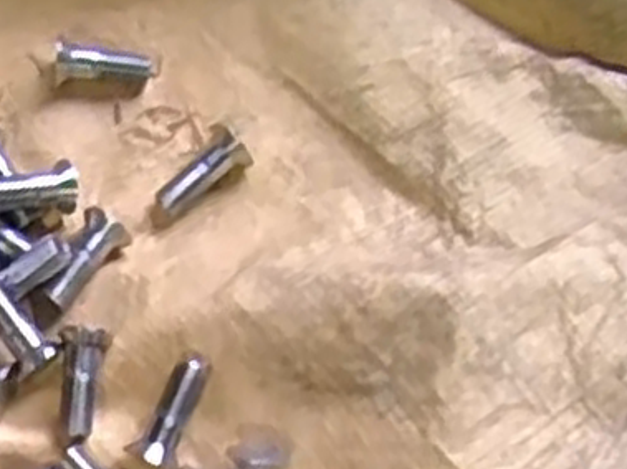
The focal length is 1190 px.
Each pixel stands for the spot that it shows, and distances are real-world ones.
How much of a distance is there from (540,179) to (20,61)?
0.192 metres

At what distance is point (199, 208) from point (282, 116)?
0.154 feet

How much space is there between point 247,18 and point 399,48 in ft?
0.193

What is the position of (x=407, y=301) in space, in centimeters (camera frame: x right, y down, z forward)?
(2.8, 2.1, 37.2)

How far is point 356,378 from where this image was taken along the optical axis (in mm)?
371

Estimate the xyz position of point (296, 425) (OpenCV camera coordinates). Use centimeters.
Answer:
(-0.5, 6.0, 37.6)

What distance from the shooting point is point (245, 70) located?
44.5 cm

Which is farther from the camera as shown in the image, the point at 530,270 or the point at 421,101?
the point at 421,101

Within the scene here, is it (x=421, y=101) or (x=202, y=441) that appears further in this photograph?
(x=421, y=101)

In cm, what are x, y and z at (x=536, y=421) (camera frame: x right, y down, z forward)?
(6.5, 5.6, 36.0)

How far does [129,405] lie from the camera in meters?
0.382

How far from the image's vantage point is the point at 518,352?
1.197 ft

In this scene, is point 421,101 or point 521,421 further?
point 421,101

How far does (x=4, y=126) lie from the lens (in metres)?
0.425

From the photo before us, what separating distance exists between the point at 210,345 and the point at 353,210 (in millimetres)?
75

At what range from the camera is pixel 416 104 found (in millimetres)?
428

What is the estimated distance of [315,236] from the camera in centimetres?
40.7

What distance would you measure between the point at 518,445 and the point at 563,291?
5.0 cm

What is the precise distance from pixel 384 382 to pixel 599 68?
0.502ft

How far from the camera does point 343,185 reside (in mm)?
427

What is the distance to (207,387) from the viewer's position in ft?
1.250
